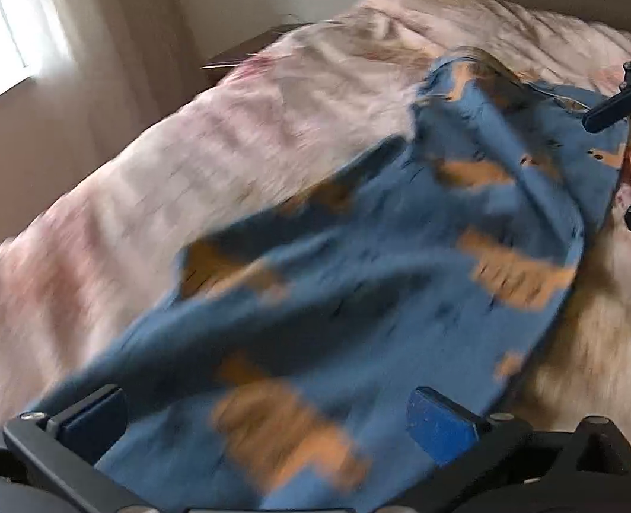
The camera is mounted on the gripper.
In this photo, of the point at x=315, y=203 and the point at x=530, y=104, the one closer to the camera is the point at x=315, y=203.
As for the point at x=126, y=72 and the point at x=271, y=425, the farther away is the point at x=126, y=72.
The point at x=126, y=72 and the point at x=315, y=203 sit about 54.9 in from each other.
Comparing how far the point at x=57, y=12 and the point at x=568, y=59 are from the camera, the nearer is the point at x=568, y=59.
The point at x=281, y=268 appears at a camera distance of 10.4 in.
